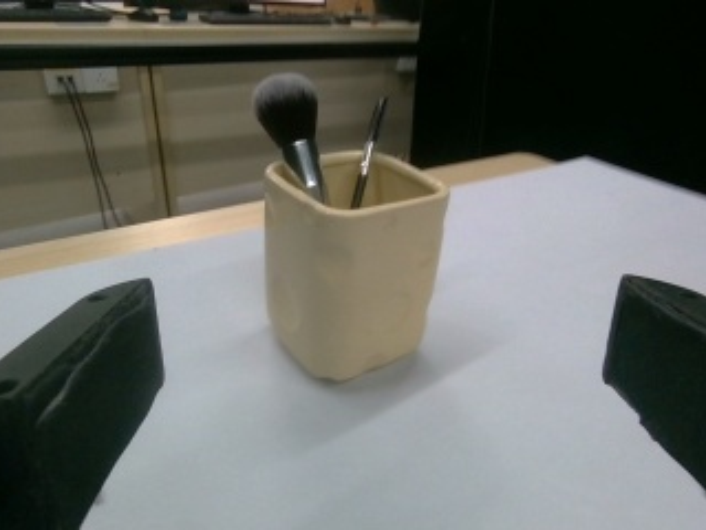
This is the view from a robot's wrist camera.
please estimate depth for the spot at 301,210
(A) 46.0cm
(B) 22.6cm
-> (B) 22.6cm
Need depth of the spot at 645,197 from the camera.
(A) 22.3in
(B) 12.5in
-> (A) 22.3in
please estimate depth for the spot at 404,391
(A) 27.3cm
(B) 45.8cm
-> (A) 27.3cm
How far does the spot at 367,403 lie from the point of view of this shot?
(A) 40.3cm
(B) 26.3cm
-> (B) 26.3cm
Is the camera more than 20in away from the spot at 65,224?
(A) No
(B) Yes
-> (B) Yes
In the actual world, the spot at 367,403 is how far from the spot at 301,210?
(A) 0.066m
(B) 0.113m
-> (B) 0.113m
